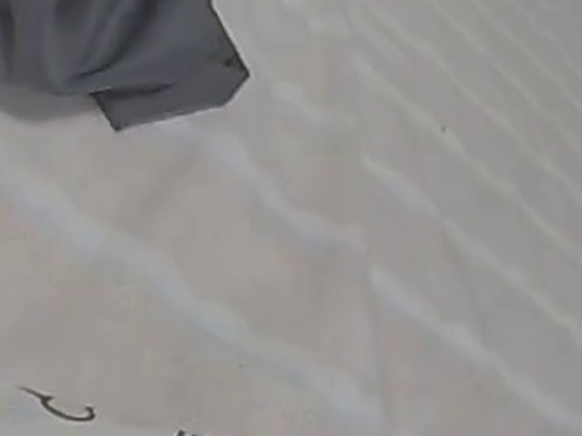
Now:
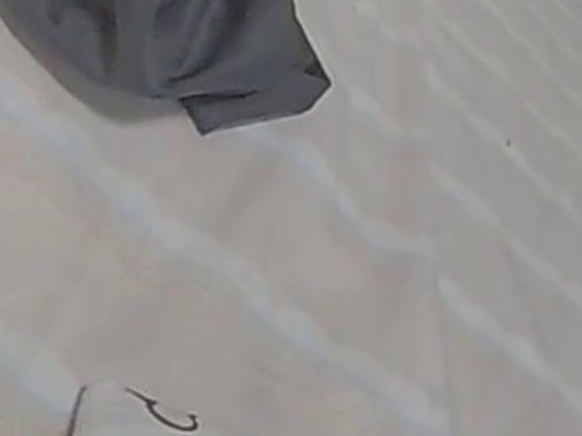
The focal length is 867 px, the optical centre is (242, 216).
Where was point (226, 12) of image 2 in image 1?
[138, 7]
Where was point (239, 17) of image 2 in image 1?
[151, 11]
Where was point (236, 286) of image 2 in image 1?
[150, 281]
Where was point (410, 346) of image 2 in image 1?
[337, 335]
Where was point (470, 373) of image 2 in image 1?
[402, 359]
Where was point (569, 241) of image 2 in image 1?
[507, 223]
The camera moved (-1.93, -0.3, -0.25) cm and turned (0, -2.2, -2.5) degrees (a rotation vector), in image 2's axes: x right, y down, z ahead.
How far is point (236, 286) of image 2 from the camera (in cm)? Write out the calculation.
Match in image 1: (150, 281)
Lens distortion: small
Corrected for the turn = (150, 281) rotated by (0, 2.2, 2.5) degrees = (181, 277)
Parallax in x = 181 − 236 = -55 px
Pixels from centre = 181 − 242 = -61 px
Depth = (focal length × move right − pixels from centre × move ahead) / parallax = (867 × (-1.93) − (-61) × (-0.25)) / (-55) = (-1673.31 − 15.25) / (-55) = -1688.56 / (-55) = 30.7 cm
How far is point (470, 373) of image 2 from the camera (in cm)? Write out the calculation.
Match in image 1: (402, 359)
Lens distortion: too large to triangulate
Depth ≈ 38.2 cm
